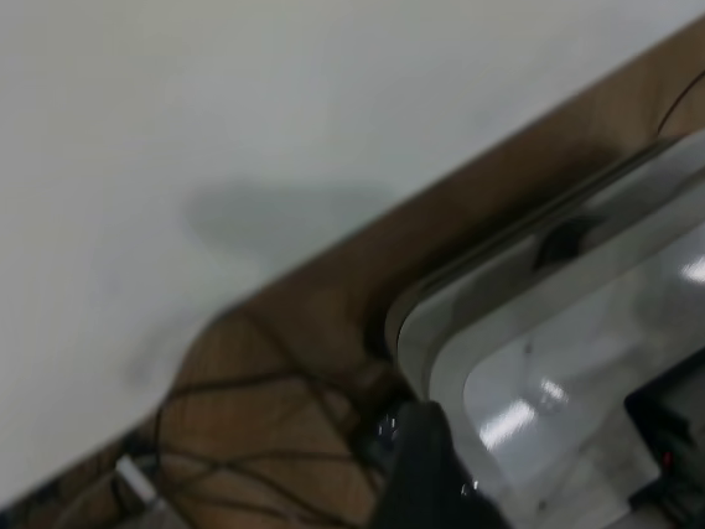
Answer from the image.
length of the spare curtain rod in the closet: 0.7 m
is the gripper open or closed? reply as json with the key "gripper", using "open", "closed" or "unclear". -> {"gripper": "unclear"}
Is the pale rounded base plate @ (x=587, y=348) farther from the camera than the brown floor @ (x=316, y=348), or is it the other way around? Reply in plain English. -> It's the brown floor.
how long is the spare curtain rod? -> 0.7 m
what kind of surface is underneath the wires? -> the wires are on a brown, wood-looking surface.
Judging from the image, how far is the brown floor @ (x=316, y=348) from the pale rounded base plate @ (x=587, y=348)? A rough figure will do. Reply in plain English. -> Estimated: 46 centimeters.
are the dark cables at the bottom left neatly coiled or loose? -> they're lying loose and a bit tangled.
